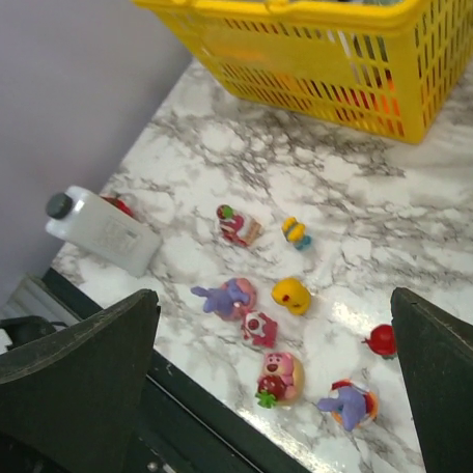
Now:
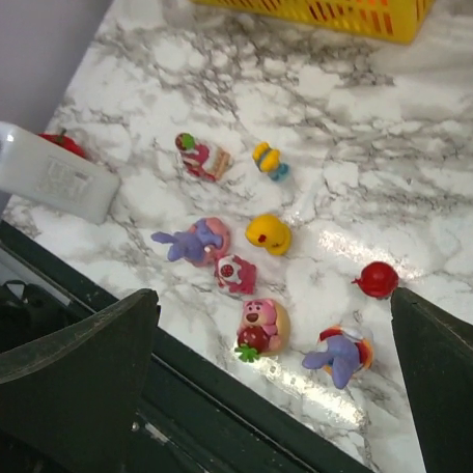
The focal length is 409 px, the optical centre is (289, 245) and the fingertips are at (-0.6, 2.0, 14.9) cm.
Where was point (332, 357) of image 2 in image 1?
[342, 404]
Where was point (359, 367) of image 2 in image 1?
[365, 417]
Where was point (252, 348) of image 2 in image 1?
[271, 394]
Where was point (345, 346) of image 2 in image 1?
[354, 396]
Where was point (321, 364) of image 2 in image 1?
[331, 409]
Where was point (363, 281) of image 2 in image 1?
[372, 341]
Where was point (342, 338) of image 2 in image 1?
[352, 389]
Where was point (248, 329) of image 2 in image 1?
[268, 377]
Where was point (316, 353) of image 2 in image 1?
[328, 399]
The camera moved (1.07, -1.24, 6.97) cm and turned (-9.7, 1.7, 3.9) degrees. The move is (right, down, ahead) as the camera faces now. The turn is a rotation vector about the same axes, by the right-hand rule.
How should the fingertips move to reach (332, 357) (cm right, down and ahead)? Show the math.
In image 1: (342, 404)
Lens distortion: small
With the camera's turn undone = (342, 404) rotated by (9.7, -1.7, -3.9) degrees = (335, 325)
Disparity in y = 325 - 357 = -32 px
Pixels from centre = 325 - 245 = 80 px
Depth = (focal length * move down - pixels from centre * move ahead) / disparity = (409 * (-1.24) - 80 * 6.97) / (-32) = (-507.16 - 557.6) / (-32) = -1064.76 / (-32) = 33.3 cm
Right of the camera = (x - centre x) * depth / focal length = (332 - 289) * 33.3 / 409 = 3.5 cm
Down from the camera = (y - centre y) * depth / focal length = (357 - 245) * 33.3 / 409 = 9.1 cm
Offset = (right, down, depth) - fingertips = (3.5, 9.1, 33.3) - (-0.6, 2.0, 14.9) = (4.1, 7.1, 18.4) cm
Would the fingertips close on that exact spot? no
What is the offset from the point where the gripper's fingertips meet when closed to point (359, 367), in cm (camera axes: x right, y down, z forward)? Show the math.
In image 1: (365, 417)
Lens distortion: small
With the camera's turn undone = (365, 417) rotated by (9.7, -1.7, -3.9) degrees = (357, 335)
Disparity in y = 335 - 367 = -32 px
Pixels from centre = 335 - 245 = 90 px
Depth = (focal length * move down - pixels from centre * move ahead) / disparity = (409 * (-1.24) - 90 * 6.97) / (-32) = (-507.16 - 627.3) / (-32) = -1134.46 / (-32) = 35.5 cm
Right of the camera = (x - centre x) * depth / focal length = (359 - 289) * 35.5 / 409 = 6.1 cm
Down from the camera = (y - centre y) * depth / focal length = (367 - 245) * 35.5 / 409 = 10.6 cm
Offset = (right, down, depth) - fingertips = (6.1, 10.6, 35.5) - (-0.6, 2.0, 14.9) = (6.7, 8.6, 20.6) cm
Would the fingertips close on that exact spot? no
